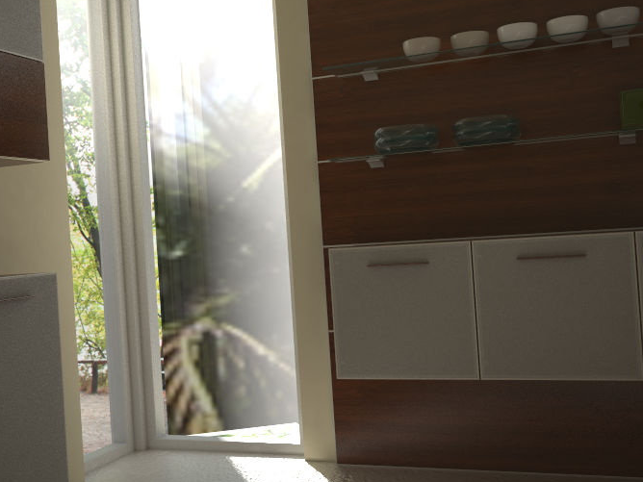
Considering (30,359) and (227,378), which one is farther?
(227,378)

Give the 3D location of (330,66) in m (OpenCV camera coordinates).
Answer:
(0.04, -0.83, 4.06)

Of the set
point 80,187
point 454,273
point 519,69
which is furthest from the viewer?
point 80,187

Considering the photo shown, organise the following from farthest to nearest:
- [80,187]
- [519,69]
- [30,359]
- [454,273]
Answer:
[80,187] → [519,69] → [454,273] → [30,359]

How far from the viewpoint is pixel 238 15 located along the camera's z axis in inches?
173

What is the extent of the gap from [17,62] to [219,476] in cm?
208

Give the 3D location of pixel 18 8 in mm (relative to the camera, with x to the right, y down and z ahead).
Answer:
(-1156, -890, 3188)

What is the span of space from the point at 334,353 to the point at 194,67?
65.8 inches

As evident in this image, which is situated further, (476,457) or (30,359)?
(476,457)

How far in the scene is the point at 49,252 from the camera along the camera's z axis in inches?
151

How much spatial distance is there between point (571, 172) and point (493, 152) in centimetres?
34

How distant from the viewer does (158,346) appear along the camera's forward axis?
15.1 ft

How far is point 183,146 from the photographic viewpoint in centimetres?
451

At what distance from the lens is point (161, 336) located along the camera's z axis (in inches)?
181

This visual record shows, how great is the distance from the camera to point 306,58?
414 cm

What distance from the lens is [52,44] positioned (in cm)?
392

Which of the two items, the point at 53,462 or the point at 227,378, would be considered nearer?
the point at 53,462

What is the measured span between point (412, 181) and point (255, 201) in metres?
0.88

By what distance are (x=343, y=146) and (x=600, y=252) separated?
50.7 inches

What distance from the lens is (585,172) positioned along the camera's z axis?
3.70 meters

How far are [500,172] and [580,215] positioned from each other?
39 centimetres

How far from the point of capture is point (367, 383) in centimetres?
404

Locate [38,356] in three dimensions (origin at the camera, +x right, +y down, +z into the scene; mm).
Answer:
(-1074, 438, 3191)
